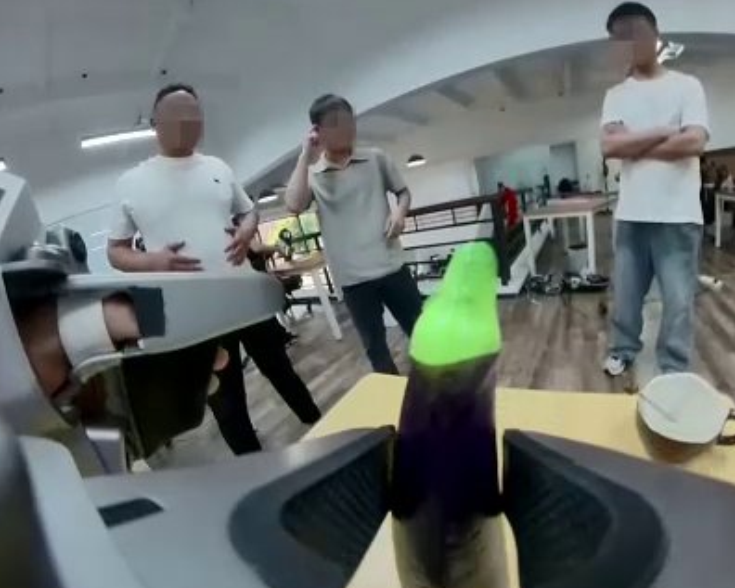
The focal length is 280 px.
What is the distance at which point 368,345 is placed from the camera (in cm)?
151.0

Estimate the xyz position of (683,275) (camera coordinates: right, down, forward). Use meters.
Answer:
(1.232, -0.075, 0.657)

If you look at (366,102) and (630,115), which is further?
(366,102)

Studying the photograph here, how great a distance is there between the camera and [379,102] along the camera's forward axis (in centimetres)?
266.2

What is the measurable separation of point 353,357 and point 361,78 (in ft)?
9.516

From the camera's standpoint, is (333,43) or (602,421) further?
(333,43)

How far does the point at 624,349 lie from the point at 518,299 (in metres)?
1.416

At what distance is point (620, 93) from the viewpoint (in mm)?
687

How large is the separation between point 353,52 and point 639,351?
3.775 m

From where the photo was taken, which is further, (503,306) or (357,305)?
(503,306)

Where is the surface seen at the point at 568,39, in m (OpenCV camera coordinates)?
(1.444, -2.099, 1.372)

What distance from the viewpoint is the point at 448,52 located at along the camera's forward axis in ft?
6.688

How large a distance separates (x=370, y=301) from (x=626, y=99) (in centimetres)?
149.0

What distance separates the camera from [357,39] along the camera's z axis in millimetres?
2520

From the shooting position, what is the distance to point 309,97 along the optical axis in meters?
3.187

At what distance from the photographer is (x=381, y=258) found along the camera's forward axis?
1321 millimetres

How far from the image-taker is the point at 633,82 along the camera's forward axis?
62.1cm

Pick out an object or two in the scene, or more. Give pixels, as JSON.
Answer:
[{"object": "cup", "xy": [687, 410]}, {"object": "dark purple eggplant", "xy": [448, 455]}]
